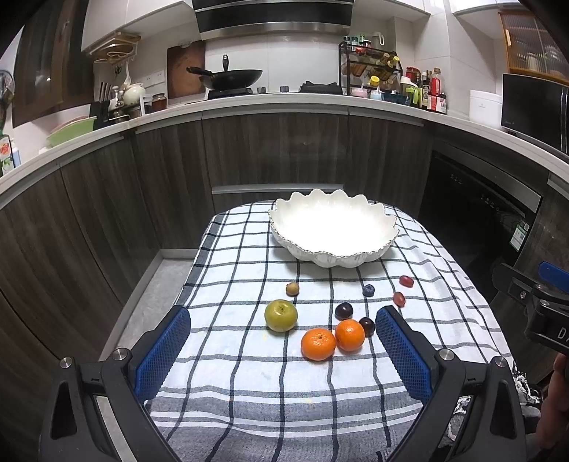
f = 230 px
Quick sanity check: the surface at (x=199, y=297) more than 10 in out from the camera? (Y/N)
Y
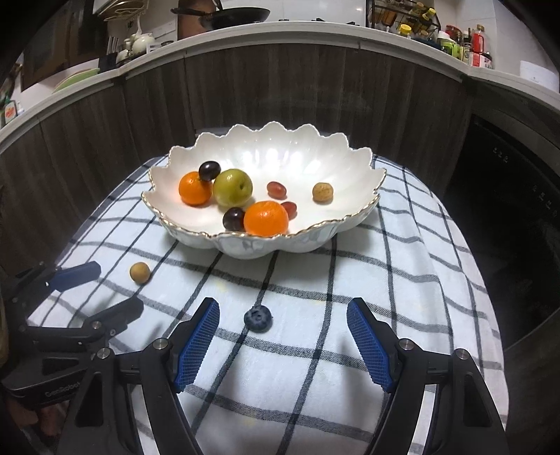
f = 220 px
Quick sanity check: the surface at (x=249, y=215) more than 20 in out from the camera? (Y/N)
N
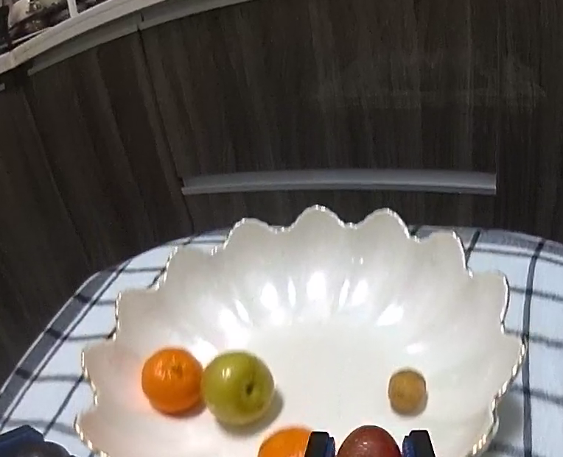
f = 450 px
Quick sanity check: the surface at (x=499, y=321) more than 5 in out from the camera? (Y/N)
Y
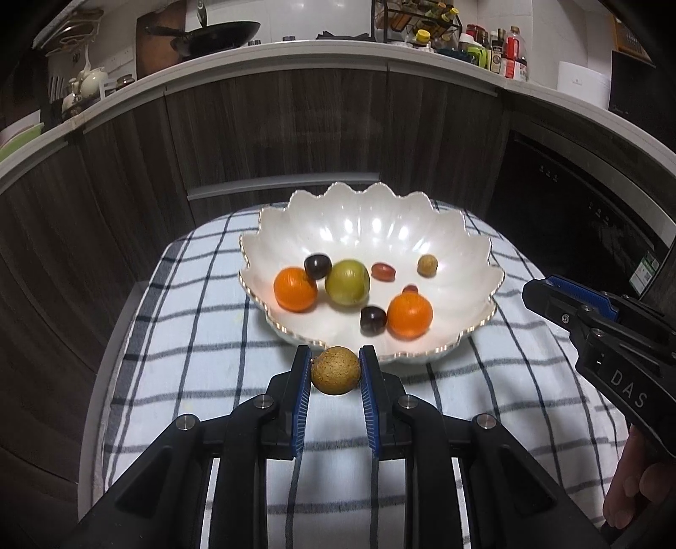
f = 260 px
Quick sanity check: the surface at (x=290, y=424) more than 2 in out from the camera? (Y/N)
Y
